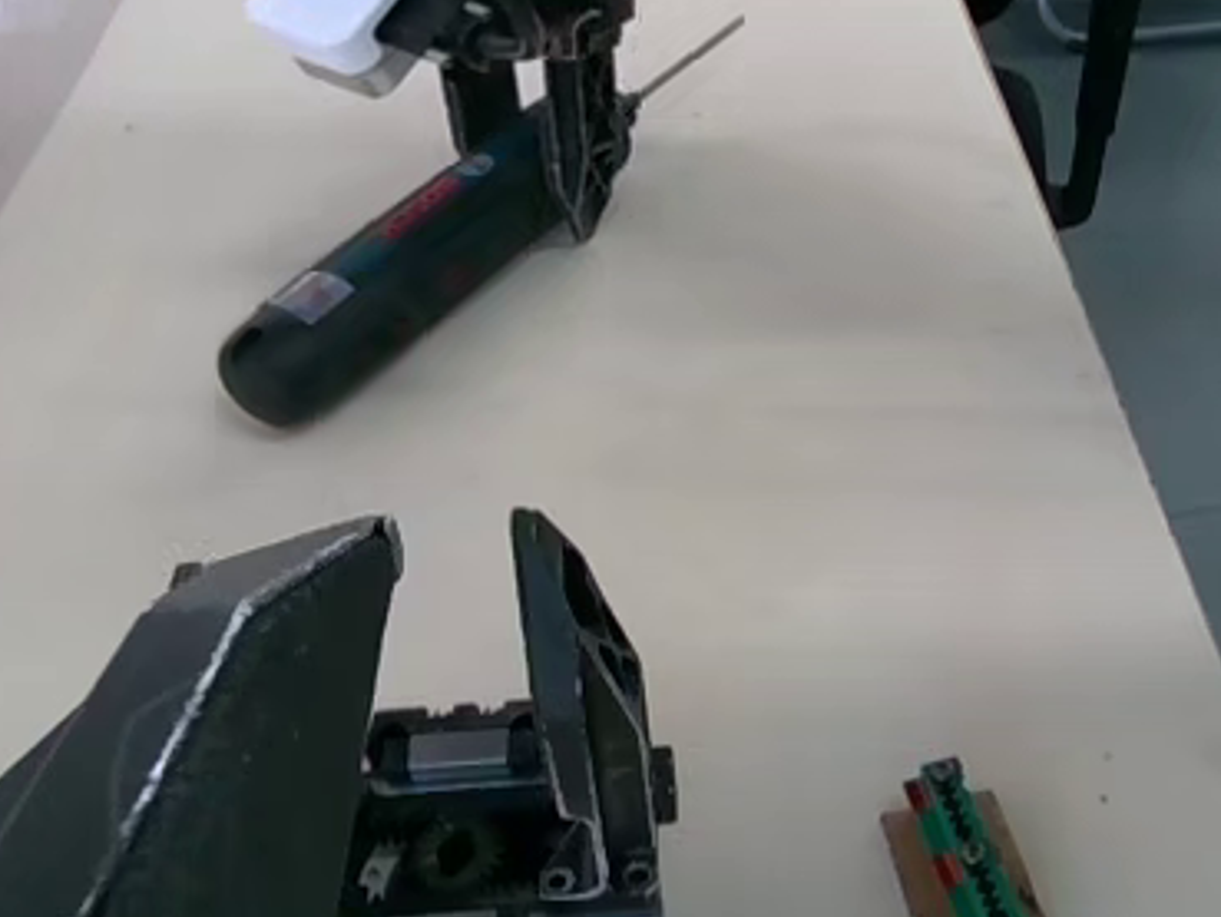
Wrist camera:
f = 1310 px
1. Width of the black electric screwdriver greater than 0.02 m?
yes
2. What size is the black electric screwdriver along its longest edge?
0.129 m
